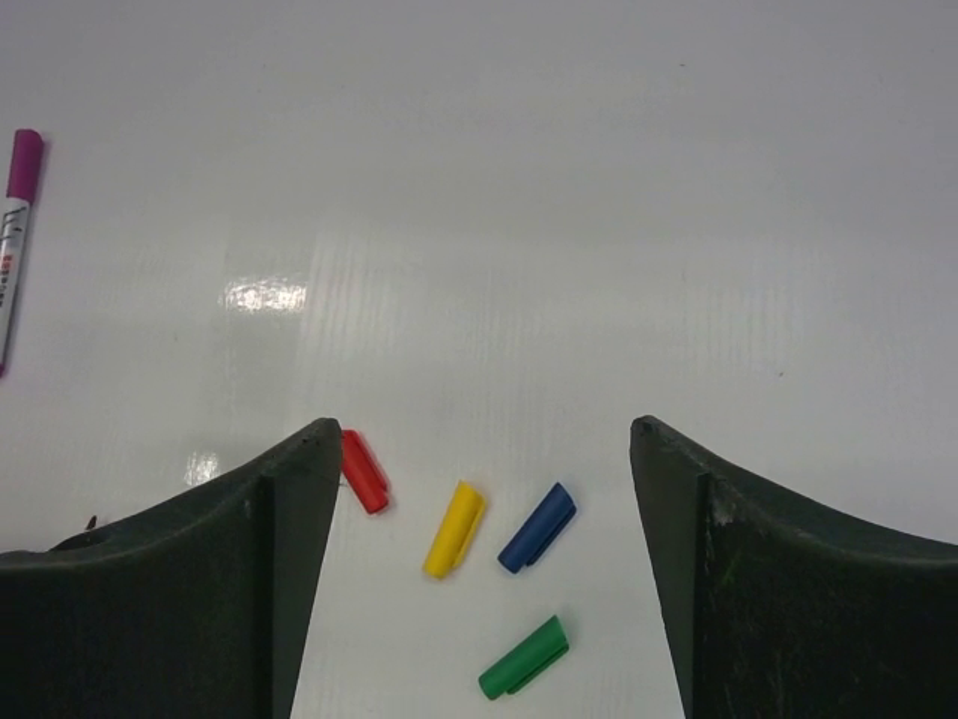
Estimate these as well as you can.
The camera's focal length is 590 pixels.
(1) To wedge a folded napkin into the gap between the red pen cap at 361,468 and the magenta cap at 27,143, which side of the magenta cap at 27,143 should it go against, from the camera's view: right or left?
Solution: Right
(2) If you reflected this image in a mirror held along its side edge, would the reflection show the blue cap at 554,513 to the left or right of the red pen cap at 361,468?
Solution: Left
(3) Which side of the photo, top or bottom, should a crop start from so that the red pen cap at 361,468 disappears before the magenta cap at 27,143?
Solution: Bottom
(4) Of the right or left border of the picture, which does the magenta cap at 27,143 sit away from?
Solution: Right
